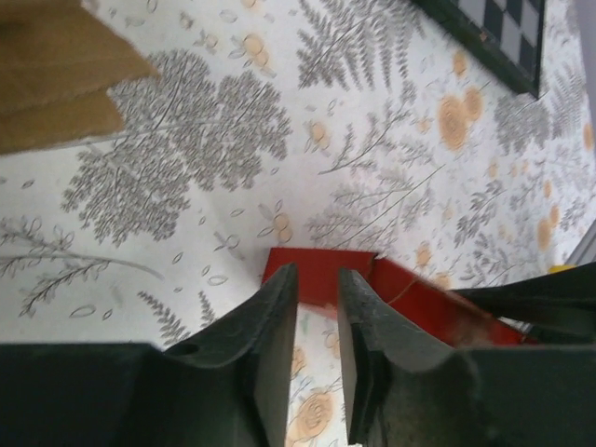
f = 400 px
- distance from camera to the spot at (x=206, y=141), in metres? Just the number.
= 0.199
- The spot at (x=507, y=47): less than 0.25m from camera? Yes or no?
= No.
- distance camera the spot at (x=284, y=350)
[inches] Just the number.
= 3.9
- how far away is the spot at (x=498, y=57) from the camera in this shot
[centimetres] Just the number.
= 34.3
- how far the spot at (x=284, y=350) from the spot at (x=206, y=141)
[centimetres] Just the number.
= 12.9
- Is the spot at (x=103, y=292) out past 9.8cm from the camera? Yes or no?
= Yes.
